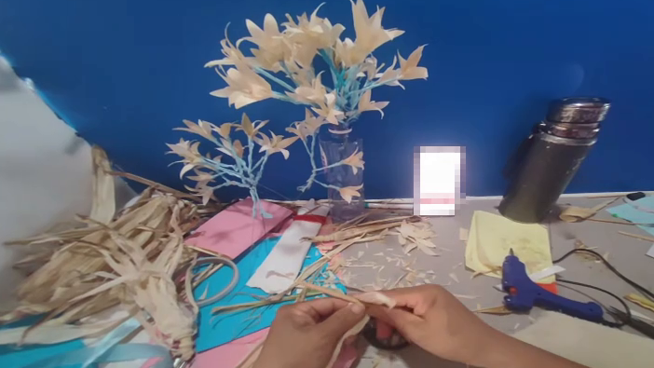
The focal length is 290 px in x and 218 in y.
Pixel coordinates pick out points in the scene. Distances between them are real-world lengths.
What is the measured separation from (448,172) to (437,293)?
0.319 m

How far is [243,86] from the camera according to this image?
11.22 inches

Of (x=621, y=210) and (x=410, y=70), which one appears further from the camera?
(x=621, y=210)

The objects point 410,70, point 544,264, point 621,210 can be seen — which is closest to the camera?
point 410,70

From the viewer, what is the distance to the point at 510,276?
354 millimetres

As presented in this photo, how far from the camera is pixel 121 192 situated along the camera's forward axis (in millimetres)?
577

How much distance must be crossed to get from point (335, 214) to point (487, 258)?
27.3 centimetres

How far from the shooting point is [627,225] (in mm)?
434

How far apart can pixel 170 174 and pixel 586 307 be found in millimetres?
634

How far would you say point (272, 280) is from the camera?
0.402 metres

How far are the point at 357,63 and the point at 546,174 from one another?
34.5 centimetres

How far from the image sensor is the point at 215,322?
36.3cm

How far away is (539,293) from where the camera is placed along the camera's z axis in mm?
317

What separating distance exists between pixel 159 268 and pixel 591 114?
58.7cm

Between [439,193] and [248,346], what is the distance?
0.396 metres

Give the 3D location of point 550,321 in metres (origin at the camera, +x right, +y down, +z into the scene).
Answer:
(0.250, 0.206, 0.277)

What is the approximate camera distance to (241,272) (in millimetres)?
429

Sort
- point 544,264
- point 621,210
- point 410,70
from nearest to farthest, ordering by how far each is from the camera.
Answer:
point 410,70, point 544,264, point 621,210

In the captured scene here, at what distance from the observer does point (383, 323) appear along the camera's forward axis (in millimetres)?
282

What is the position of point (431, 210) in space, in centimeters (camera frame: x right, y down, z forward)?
(18.8, 6.2, 50.0)

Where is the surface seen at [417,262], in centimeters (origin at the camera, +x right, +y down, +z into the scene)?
(13.5, 15.6, 41.2)

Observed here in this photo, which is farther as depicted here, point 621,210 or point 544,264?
point 621,210
